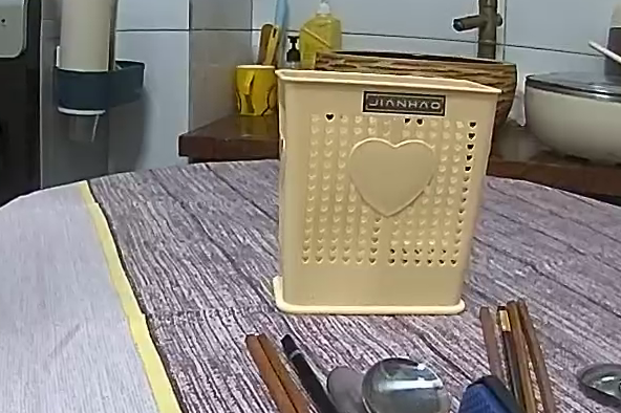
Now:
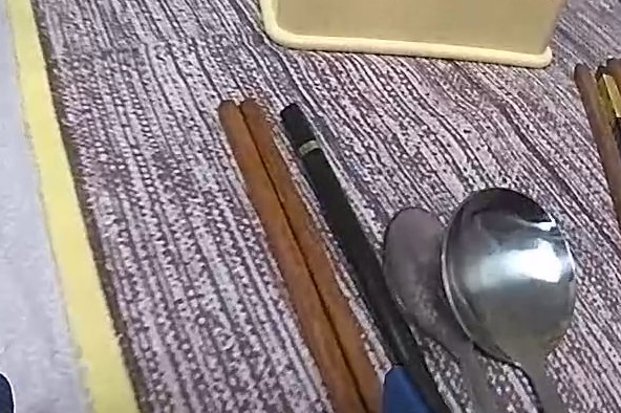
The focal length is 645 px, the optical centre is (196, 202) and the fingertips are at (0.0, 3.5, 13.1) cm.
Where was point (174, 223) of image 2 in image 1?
[219, 386]
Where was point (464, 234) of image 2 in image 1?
[374, 375]
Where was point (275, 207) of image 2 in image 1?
[275, 379]
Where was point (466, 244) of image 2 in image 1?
[374, 380]
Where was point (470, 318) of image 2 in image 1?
out of view
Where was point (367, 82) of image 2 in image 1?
[335, 328]
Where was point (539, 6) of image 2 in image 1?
[447, 274]
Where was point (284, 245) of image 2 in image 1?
[279, 394]
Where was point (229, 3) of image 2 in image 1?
[254, 291]
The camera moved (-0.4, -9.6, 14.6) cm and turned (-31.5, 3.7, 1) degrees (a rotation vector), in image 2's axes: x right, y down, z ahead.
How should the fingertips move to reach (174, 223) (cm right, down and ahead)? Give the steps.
Match in image 1: (219, 386)
Lens distortion: small
With the camera's turn undone = (219, 386) rotated by (31.5, -3.7, -1) degrees = (176, 22)
Shift in y = 22 - 223 = -201 px
Pixels from centre = 22 - 202 = -180 px
Depth = (focal length * move down - pixels from centre * move ahead) / shift = (645 * (-9.6) - (-180) * 14.6) / (-201) = (-6192 - (-2628)) / (-201) = -3564 / (-201) = 17.7 cm
Right of the camera = (x - centre x) * depth / focal length = (174 - 196) * 17.7 / 645 = -0.6 cm
Down from the camera = (y - centre y) * depth / focal length = (223 - 202) * 17.7 / 645 = 0.6 cm
Offset = (right, down, depth) - fingertips = (-0.6, 0.6, 17.7) - (0.0, 3.5, 13.1) = (-0.6, -2.9, 4.6) cm
Between the fingers? no
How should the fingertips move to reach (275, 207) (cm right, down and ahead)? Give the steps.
Match in image 1: (275, 379)
Lens distortion: small
With the camera's turn undone = (275, 379) rotated by (31.5, -3.7, -1) degrees = (232, 14)
Shift in y = 14 - 207 = -193 px
Pixels from centre = 14 - 202 = -188 px
Depth = (focal length * move down - pixels from centre * move ahead) / shift = (645 * (-9.6) - (-188) * 14.6) / (-193) = (-6192 - (-2744.8)) / (-193) = -3447.2 / (-193) = 17.9 cm
Right of the camera = (x - centre x) * depth / focal length = (275 - 196) * 17.9 / 645 = 2.2 cm
Down from the camera = (y - centre y) * depth / focal length = (207 - 202) * 17.9 / 645 = 0.1 cm
Offset = (right, down, depth) - fingertips = (2.2, 0.1, 17.9) - (0.0, 3.5, 13.1) = (2.2, -3.4, 4.8) cm
Between the fingers? no
